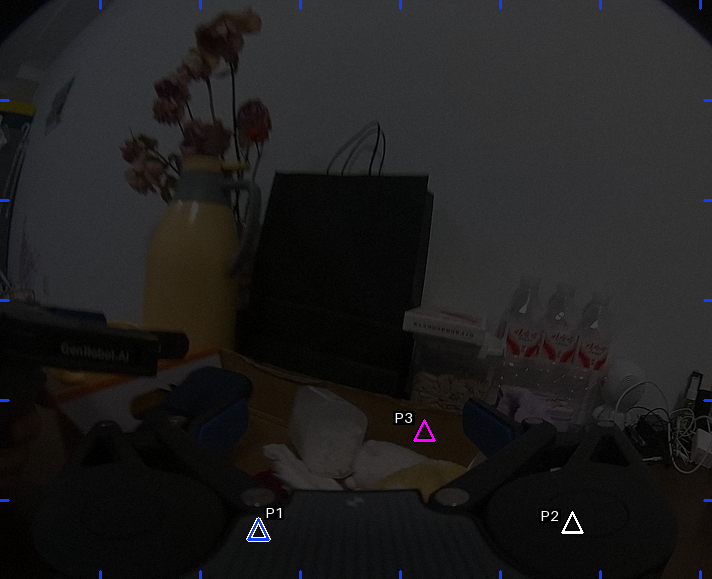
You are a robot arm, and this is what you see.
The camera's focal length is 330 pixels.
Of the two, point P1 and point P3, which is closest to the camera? point P1
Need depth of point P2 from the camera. roughly 4.1 cm
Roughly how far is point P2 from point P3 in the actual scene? roughly 28.1 cm
